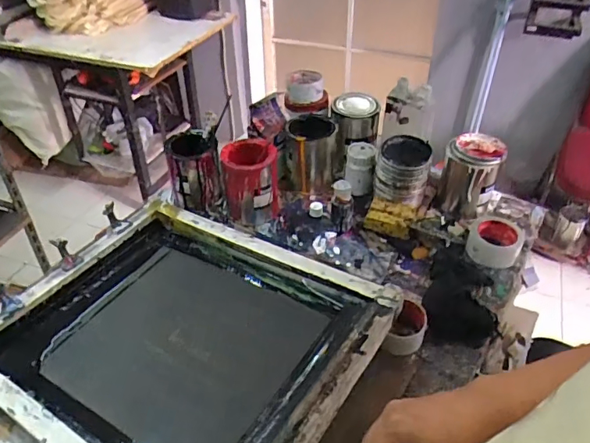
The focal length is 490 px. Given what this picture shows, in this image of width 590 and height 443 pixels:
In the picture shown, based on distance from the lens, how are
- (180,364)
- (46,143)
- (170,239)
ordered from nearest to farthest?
(180,364)
(170,239)
(46,143)

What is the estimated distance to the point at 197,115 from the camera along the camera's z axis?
2.523 metres

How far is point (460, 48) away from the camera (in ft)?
6.715

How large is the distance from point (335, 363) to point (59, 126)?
2077mm

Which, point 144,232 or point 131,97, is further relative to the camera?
point 131,97

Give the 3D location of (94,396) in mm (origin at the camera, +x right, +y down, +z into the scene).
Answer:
(-301, 264, 740)

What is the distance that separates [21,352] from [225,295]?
0.332m

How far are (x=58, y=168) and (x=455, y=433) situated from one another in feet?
8.367

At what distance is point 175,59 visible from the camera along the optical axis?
207.1 centimetres

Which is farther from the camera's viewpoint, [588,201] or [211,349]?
[588,201]

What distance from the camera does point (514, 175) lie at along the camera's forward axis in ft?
8.684

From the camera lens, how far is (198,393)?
0.754m

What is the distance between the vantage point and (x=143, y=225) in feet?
3.258

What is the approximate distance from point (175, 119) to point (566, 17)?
1.740 meters

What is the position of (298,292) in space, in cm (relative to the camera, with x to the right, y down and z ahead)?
(0.6, 12.2, 83.9)

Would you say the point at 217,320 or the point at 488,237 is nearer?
the point at 217,320

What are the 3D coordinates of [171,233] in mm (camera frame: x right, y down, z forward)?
(-249, 24, 989)

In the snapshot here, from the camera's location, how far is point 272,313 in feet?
2.715

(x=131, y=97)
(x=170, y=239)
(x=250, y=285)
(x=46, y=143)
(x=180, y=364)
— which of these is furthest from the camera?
(x=46, y=143)

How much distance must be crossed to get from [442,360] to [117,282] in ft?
1.938

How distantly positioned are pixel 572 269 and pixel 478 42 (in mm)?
1051

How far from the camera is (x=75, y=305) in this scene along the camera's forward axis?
0.866 meters

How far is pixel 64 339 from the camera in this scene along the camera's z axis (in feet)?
2.648
